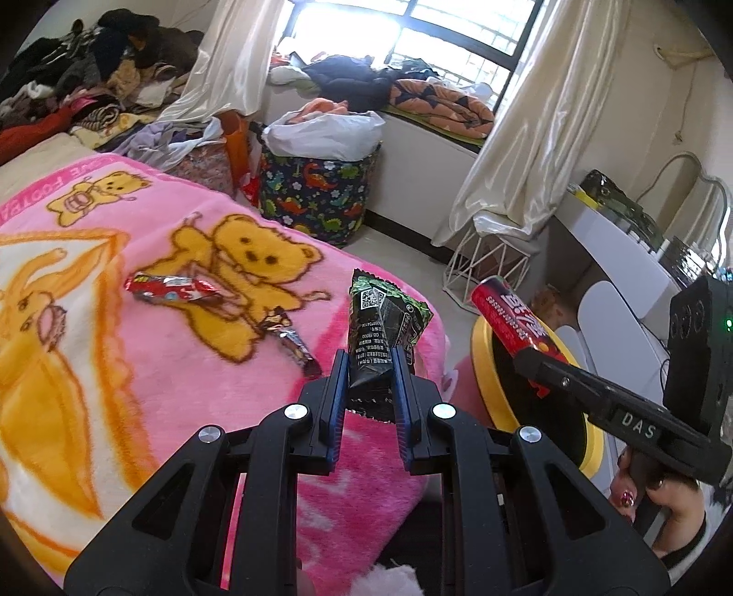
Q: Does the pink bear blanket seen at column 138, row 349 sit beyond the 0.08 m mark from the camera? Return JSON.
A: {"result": true}
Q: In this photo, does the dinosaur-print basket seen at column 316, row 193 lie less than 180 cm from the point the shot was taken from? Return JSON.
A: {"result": true}
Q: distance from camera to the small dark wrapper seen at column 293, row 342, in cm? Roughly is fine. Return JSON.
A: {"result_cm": 24}
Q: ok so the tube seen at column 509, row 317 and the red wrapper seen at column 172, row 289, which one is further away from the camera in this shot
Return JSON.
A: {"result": "red wrapper"}
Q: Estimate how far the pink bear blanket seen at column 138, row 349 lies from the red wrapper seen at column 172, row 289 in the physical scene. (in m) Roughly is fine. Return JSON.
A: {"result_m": 0.07}
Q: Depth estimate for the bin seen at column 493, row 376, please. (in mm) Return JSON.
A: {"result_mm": 236}
